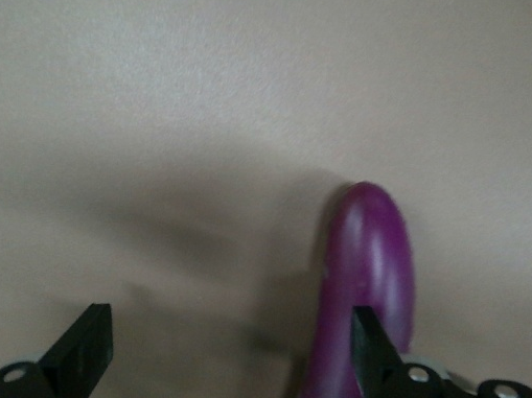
Query: What lateral offset separates the eggplant @ (364, 293) from the gripper's fingertips, in millimetres? Digits only. Positive means left.
Result: -53
Query: What's the camera's distance to the eggplant @ (364, 293), in millimetres? Digits only.
Result: 164
